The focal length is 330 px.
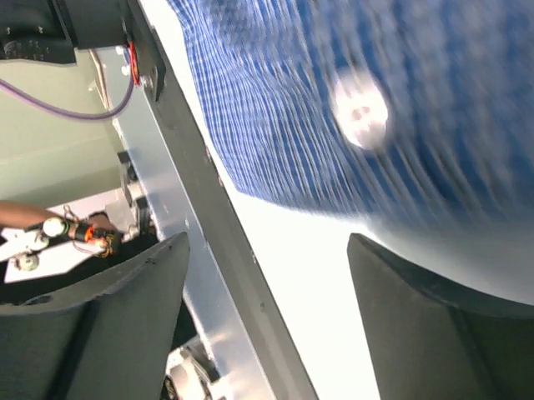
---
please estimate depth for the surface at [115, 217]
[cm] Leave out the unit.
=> 95.3
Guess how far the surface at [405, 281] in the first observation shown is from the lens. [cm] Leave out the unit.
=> 9.0
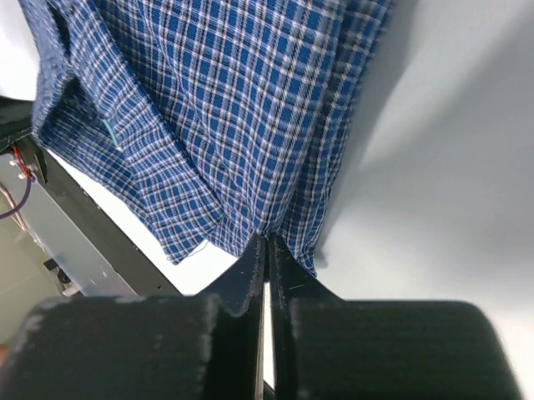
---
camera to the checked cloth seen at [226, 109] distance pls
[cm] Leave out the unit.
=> 14.7
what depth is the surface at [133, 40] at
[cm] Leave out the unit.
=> 16.5
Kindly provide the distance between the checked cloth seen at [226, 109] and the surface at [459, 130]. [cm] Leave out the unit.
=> 9.5
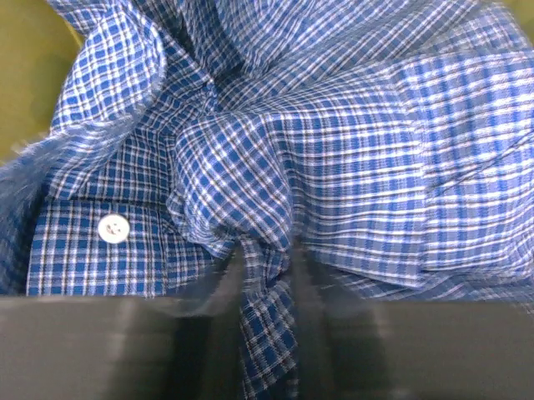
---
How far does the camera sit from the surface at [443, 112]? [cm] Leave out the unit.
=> 12.8
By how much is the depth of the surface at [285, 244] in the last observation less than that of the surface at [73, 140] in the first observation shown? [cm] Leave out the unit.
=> 129.3
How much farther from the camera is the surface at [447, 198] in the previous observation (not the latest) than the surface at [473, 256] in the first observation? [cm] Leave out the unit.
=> 2.2
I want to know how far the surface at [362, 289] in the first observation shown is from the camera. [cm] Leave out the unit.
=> 12.9
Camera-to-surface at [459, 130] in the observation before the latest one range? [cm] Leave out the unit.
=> 12.3
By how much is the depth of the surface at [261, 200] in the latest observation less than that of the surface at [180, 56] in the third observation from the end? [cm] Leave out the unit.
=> 17.8
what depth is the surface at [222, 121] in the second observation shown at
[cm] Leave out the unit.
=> 15.1
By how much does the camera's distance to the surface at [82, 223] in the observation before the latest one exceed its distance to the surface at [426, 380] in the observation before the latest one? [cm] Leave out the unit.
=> 46.8
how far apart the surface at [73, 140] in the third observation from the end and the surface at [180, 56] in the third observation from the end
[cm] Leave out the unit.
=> 135.8
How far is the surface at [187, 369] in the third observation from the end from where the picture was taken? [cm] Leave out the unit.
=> 86.2
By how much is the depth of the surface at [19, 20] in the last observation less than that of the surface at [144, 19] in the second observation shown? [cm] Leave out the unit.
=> 3.1
